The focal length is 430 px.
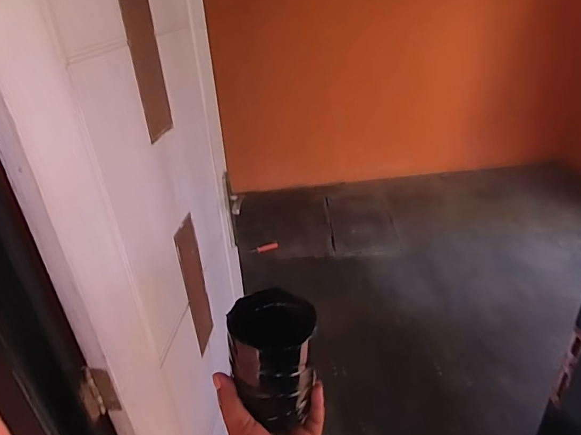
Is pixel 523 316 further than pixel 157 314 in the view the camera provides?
Yes

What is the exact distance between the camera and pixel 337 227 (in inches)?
109.60

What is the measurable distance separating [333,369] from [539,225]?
4.844 feet

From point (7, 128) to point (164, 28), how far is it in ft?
1.554

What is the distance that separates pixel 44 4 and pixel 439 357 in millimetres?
1815

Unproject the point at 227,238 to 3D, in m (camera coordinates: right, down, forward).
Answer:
(-0.185, 0.063, 1.244)

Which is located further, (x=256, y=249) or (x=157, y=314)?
(x=256, y=249)

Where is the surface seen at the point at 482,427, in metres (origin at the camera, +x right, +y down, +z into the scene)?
(0.673, 0.740, 1.490)

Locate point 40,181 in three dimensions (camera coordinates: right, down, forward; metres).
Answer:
(-0.286, -0.041, 0.486)

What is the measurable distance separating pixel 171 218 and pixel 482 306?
165.6 cm

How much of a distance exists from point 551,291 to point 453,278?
42.2cm

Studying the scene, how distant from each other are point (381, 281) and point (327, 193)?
3.230 ft

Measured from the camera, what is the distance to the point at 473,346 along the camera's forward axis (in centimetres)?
182.2

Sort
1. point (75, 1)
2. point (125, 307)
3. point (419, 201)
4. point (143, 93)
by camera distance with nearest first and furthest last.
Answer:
point (75, 1), point (125, 307), point (143, 93), point (419, 201)

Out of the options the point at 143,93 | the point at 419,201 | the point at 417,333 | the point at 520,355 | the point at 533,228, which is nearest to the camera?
the point at 143,93

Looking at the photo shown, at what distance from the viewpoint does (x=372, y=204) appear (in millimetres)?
2864

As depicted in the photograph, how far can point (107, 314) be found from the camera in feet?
2.030

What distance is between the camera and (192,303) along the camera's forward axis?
0.979m

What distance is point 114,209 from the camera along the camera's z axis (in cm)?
65.1

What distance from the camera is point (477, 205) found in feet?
8.579

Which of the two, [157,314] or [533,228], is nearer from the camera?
[157,314]

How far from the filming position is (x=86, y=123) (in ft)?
1.931

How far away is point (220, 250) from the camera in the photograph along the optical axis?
3.910 ft
